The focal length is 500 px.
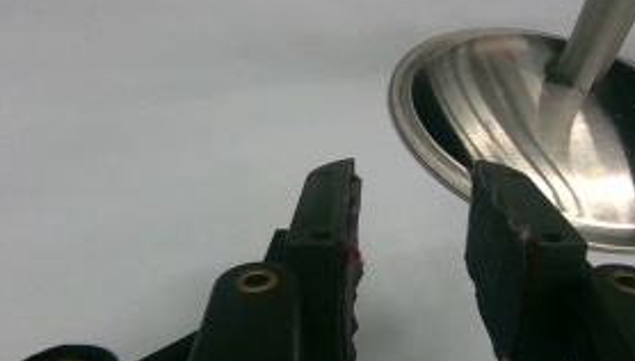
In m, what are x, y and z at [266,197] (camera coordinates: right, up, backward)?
(-0.016, -0.006, -0.167)

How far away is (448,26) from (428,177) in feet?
0.404

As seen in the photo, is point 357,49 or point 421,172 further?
point 357,49

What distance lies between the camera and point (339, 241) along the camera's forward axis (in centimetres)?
7.6

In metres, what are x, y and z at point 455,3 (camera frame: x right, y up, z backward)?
(0.081, 0.103, -0.284)

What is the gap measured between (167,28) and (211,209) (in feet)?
0.396

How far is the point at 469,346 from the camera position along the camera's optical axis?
5.11 inches

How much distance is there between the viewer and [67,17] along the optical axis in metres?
0.246

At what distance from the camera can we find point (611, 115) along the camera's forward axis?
19.6cm

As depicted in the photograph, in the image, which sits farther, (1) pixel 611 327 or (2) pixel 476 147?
(2) pixel 476 147

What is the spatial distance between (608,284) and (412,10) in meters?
0.236

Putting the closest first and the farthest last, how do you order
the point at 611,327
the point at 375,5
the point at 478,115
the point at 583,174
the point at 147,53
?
the point at 611,327
the point at 583,174
the point at 478,115
the point at 147,53
the point at 375,5

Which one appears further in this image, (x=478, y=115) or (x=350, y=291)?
(x=478, y=115)

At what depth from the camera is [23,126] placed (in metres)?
0.188

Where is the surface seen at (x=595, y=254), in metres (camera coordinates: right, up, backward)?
(0.091, -0.024, -0.153)

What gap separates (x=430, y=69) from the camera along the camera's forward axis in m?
0.220

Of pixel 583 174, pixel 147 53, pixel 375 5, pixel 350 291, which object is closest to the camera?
pixel 350 291

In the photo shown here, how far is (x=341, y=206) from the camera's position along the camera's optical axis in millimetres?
87

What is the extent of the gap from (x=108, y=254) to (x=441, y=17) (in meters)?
0.209

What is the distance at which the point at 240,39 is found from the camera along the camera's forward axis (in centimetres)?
24.0

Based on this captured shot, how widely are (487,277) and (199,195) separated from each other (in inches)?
4.17

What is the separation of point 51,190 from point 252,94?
0.081 meters

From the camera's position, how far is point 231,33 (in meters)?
0.244
